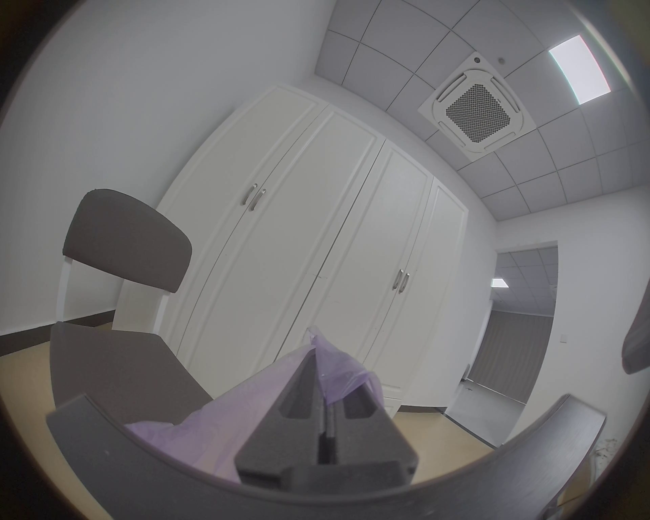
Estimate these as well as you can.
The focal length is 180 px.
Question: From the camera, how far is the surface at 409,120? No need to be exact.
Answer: Approx. 63 inches

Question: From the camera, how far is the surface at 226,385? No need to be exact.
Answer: Approx. 24 inches

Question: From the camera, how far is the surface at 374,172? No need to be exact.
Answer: Approx. 33 inches

